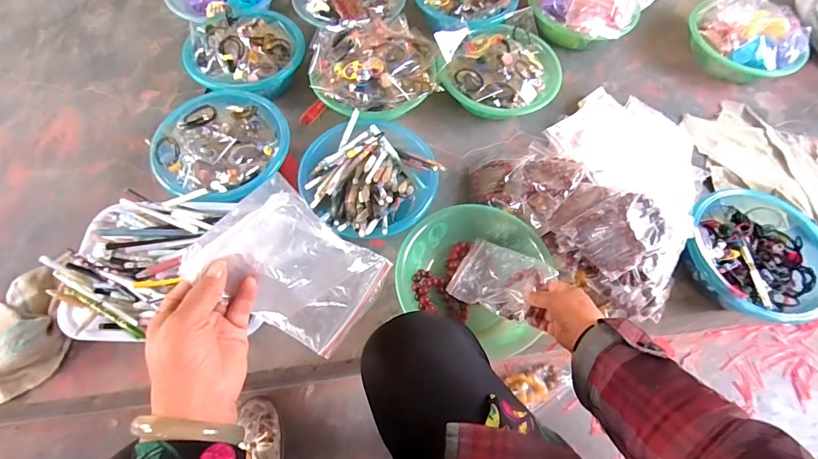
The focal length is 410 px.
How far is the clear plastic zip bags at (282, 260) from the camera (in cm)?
38.8
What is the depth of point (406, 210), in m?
0.638
